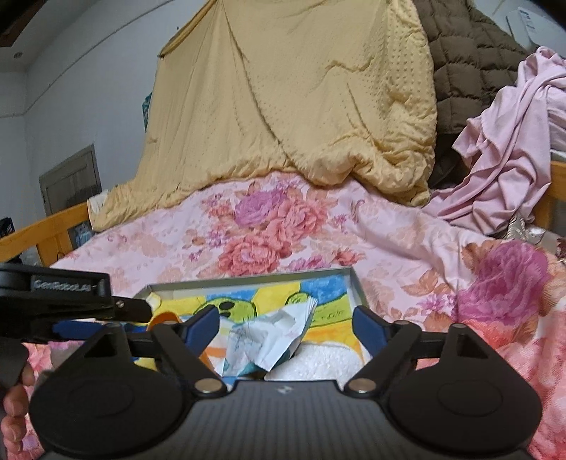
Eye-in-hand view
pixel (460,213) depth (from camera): 36cm
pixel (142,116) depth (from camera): 114cm
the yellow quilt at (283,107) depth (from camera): 77cm
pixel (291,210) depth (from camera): 58cm
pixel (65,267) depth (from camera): 37cm
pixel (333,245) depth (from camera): 46cm
